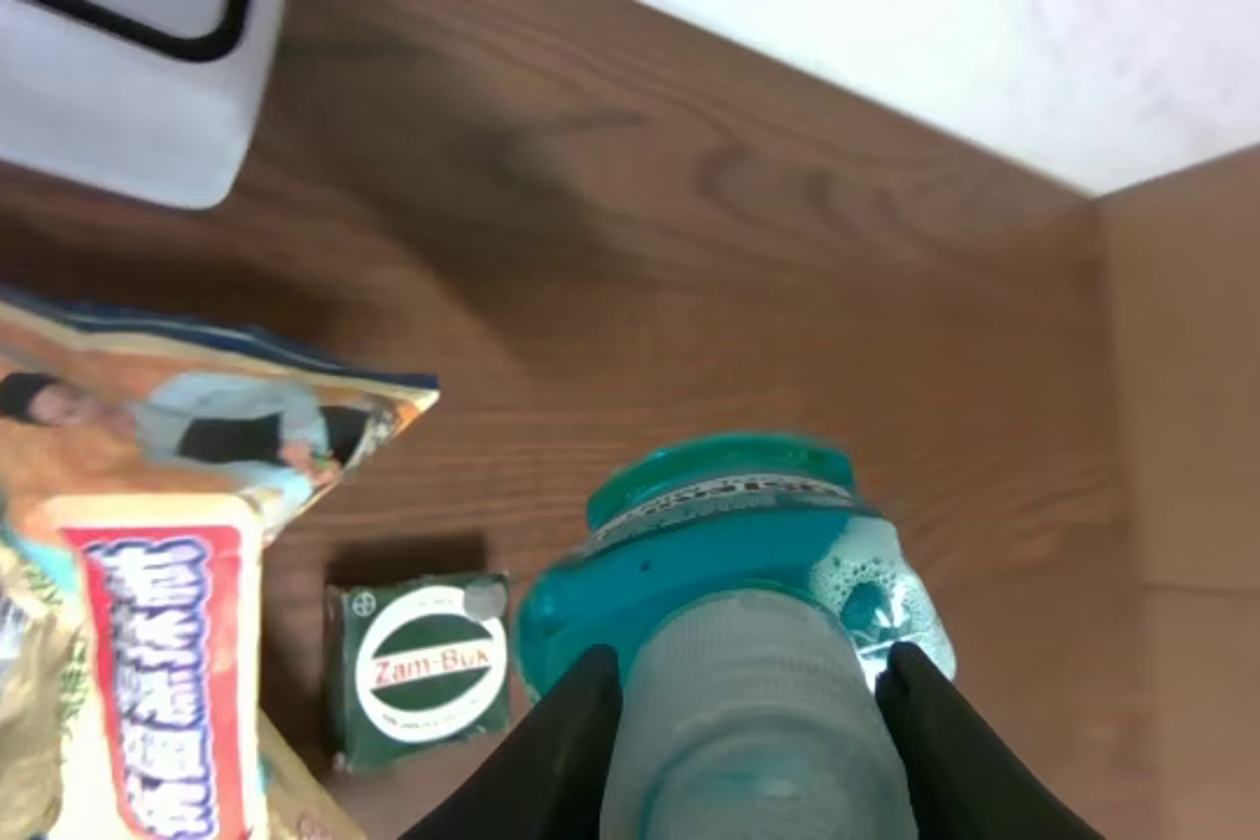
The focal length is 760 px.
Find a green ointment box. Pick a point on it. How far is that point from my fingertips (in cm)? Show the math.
Where the fingertips would meet: at (730, 689), depth ≈ 9.5 cm
Green ointment box: at (418, 652), depth ≈ 27.8 cm
Ahead = object depth - fingertip depth = 27.8 - 9.5 = 18.3 cm
Right of the fingertips ≈ -11.7 cm
Down from the fingertips ≈ 5.1 cm
Distance = √(ahead² + right² + down²) = √(18.3² + (-11.7)² + 5.1²) = 22.3 cm
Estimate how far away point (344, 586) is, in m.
0.285
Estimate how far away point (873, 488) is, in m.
0.502
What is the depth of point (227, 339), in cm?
22.5
